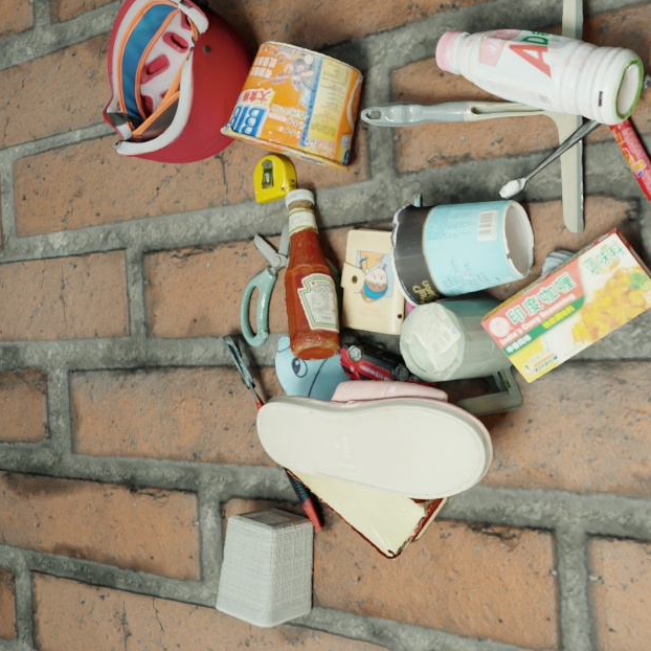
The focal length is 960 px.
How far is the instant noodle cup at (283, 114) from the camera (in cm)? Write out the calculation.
Edges: (242, 86), (356, 123)
True size across the view ≈ 13.5 cm
Size in the image = sqrt((356 - 242)^2 + (123 - 86)^2) = 120 px
Depth = focal length * true size / size in the image = 960 * 13.5 / 120 = 108.0 cm
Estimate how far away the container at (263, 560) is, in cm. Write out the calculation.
Edges: (266, 509), (265, 627)
True size across the view ≈ 14.3 cm
Size in the image = sqrt((266 - 265)^2 + (627 - 509)^2) = 118 px
Depth = focal length * true size / size in the image = 960 * 14.3 / 118 = 116.3 cm
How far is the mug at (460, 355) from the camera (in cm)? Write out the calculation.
Edges: (410, 311), (519, 407)
True size across the view ≈ 14.6 cm
Size in the image = sqrt((519 - 410)^2 + (407 - 311)^2) = 145 px
Depth = focal length * true size / size in the image = 960 * 14.6 / 145 = 96.7 cm
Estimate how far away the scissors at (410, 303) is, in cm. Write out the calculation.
Edges: (417, 192), (410, 311)
True size across the view ≈ 13.0 cm
Size in the image = sqrt((417 - 410)^2 + (311 - 192)^2) = 119 px
Depth = focal length * true size / size in the image = 960 * 13.0 / 119 = 104.9 cm
